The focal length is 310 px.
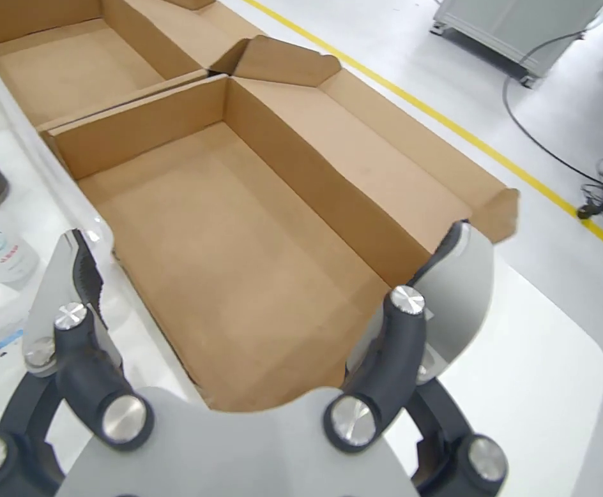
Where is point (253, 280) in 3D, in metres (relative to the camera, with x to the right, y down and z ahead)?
(-0.049, 0.032, 0.306)

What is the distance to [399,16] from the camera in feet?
8.141

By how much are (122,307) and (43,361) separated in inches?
8.43

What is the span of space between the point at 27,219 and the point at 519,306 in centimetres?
56.0

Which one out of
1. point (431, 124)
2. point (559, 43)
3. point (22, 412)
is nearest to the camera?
point (22, 412)

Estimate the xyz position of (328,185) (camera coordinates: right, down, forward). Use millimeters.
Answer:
(28, -68, 335)

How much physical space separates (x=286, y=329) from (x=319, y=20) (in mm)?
2429

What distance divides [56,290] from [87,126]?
26.0 cm

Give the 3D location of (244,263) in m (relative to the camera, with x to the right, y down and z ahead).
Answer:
(-0.060, 0.016, 0.312)

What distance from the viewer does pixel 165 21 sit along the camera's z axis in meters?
0.396

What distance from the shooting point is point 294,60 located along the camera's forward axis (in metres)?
0.414

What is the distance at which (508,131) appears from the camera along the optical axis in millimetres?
1890

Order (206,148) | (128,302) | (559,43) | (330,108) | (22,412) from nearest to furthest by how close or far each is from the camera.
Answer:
(22,412) < (128,302) < (206,148) < (330,108) < (559,43)

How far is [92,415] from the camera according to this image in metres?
0.062

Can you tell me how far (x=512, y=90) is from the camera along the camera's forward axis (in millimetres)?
2226

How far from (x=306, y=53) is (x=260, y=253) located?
316 mm

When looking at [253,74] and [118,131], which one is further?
[253,74]

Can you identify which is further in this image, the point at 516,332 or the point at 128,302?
the point at 516,332

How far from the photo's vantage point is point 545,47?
210.3cm

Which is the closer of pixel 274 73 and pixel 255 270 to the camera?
pixel 255 270

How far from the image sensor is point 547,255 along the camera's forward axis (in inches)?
54.87

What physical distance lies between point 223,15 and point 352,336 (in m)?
0.651

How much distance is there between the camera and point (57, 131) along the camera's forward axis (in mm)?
246
